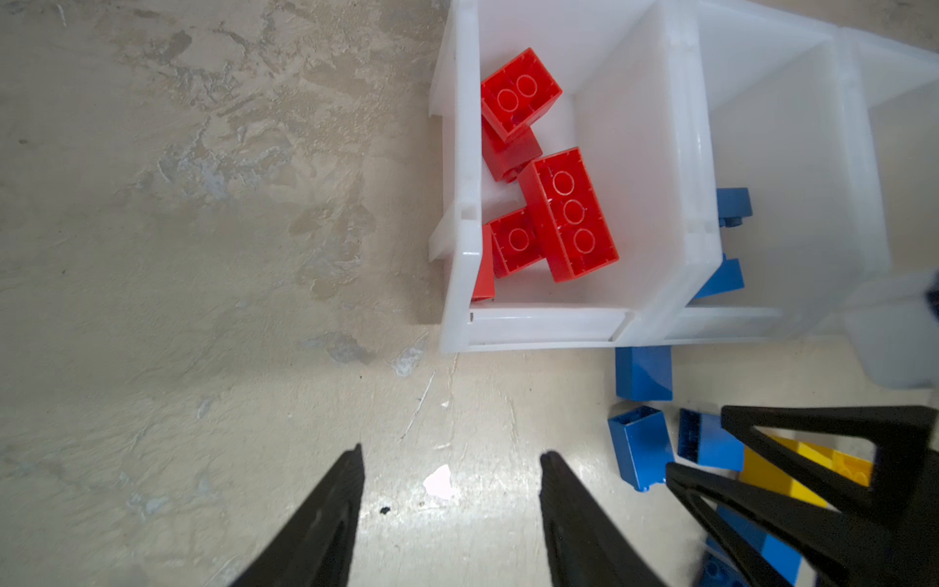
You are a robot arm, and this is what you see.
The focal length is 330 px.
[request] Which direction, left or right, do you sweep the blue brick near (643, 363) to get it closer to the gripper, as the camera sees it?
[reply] left
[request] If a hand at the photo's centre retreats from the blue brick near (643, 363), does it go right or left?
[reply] left
